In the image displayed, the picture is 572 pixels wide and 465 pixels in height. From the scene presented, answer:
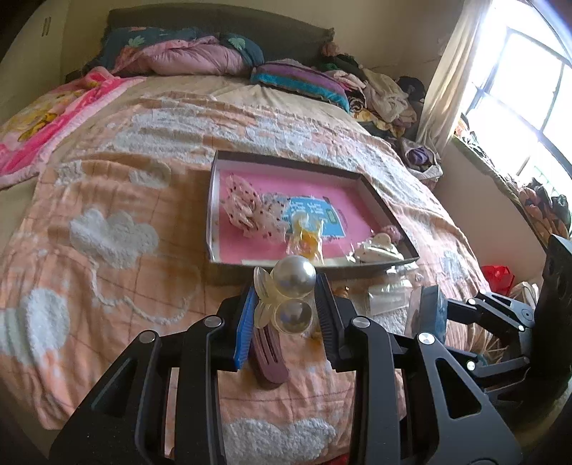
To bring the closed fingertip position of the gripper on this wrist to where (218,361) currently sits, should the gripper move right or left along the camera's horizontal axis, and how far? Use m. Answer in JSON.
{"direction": "left", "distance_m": 0.023}

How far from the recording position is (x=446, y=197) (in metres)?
1.50

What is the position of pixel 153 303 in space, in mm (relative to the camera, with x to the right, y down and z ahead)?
(-129, 74, 179)

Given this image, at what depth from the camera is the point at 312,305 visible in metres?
0.11

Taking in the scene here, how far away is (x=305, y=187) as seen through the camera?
1.290 ft

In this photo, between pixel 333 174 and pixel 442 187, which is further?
pixel 442 187

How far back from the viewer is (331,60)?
4.722ft

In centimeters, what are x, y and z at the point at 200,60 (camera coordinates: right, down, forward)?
(-46.5, -91.0, 87.5)

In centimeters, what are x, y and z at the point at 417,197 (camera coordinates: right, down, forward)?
(37.9, -8.8, 54.6)

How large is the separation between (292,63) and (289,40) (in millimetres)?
665

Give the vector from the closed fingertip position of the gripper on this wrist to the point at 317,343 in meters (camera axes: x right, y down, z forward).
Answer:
(0.035, 0.088, 0.079)

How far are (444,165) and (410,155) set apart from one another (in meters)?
0.46

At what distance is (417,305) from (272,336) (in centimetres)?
13.8

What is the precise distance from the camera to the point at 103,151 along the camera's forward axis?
0.28 m

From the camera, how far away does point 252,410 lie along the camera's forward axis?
0.15 metres

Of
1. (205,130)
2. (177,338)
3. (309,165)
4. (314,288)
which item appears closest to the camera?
(177,338)

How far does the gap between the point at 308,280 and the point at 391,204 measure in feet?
1.36

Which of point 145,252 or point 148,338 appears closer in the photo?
point 148,338

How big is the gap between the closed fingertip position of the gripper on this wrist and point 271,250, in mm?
141

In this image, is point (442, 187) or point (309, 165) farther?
point (442, 187)

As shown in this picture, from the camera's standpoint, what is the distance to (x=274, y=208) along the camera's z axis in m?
0.29

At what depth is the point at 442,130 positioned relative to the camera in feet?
4.59

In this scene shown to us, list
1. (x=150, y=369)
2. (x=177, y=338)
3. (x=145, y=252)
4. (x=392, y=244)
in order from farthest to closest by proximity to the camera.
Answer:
1. (x=392, y=244)
2. (x=145, y=252)
3. (x=177, y=338)
4. (x=150, y=369)

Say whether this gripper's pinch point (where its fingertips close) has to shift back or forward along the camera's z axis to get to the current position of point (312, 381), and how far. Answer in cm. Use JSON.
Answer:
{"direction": "forward", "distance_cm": 4.9}

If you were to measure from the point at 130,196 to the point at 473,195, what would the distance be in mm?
1998

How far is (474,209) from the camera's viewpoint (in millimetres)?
1256

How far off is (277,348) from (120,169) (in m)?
0.34
